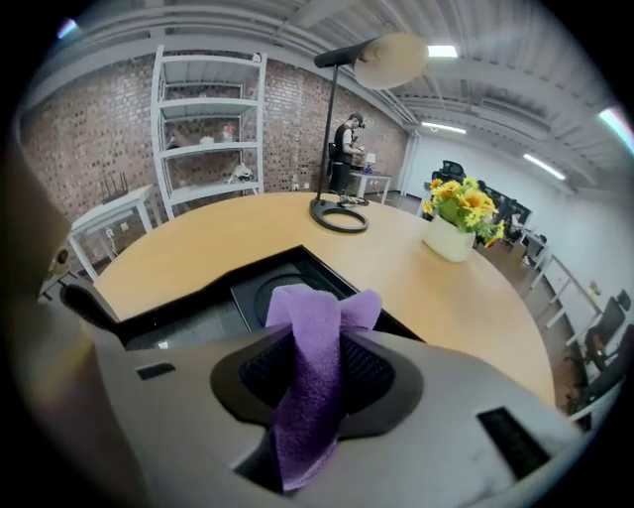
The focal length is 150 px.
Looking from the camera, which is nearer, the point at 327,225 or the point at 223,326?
the point at 223,326

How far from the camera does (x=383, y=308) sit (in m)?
0.18

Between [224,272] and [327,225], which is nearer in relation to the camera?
[224,272]

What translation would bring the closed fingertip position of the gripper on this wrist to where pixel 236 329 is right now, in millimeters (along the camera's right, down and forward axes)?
(-78, 29, 26)

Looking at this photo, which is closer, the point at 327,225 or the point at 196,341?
the point at 196,341

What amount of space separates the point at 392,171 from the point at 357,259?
540.7 cm

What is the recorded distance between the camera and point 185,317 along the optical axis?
0.13 metres

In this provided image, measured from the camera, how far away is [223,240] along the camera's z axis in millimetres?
261

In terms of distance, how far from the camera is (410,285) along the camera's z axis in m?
0.22

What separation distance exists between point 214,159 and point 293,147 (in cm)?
122.6

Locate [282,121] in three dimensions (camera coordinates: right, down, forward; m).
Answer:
(-0.527, -1.931, 1.790)

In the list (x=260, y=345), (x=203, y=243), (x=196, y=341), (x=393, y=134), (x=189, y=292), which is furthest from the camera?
(x=393, y=134)

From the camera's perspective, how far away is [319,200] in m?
0.46

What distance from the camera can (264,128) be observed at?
5.550 ft

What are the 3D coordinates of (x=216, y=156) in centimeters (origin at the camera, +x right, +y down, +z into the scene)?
(-129.3, -120.0, 149.2)

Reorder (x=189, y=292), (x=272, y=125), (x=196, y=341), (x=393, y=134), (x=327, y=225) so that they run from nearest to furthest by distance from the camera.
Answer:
1. (x=196, y=341)
2. (x=189, y=292)
3. (x=327, y=225)
4. (x=272, y=125)
5. (x=393, y=134)

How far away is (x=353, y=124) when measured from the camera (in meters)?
1.87

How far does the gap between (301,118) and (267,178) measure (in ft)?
3.73

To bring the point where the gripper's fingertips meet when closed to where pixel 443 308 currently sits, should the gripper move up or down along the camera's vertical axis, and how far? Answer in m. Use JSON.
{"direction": "down", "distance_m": 0.034}

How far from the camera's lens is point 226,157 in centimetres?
157.6

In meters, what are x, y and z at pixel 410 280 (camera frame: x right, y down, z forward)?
(0.156, 0.050, 0.226)

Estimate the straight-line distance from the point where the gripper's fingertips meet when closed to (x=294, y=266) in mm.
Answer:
121

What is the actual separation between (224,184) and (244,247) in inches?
65.31

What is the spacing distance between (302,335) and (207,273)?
182mm

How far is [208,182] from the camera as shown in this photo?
155.2cm

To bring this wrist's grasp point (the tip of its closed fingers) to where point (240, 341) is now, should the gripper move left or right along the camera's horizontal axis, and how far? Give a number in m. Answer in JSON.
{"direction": "left", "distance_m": 0.031}

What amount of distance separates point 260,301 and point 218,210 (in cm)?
37.2
